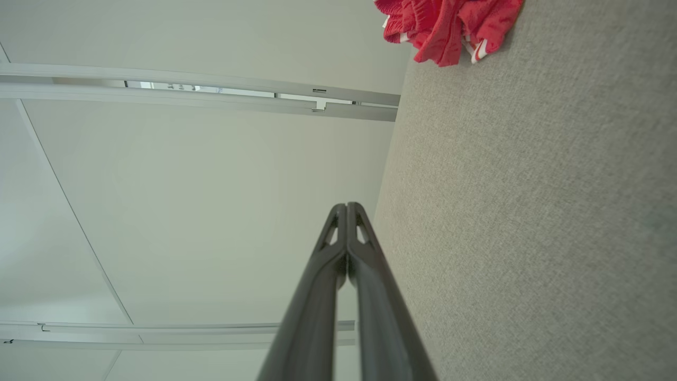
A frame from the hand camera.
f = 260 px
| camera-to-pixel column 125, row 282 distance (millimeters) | 960 |
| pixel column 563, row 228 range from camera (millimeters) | 140 |
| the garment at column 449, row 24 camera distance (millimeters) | 193 |
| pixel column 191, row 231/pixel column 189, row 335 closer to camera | pixel column 191, row 231 |
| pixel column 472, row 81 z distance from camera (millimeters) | 216 |
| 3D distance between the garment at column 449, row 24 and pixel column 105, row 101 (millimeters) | 811 |
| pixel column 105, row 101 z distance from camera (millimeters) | 640 |
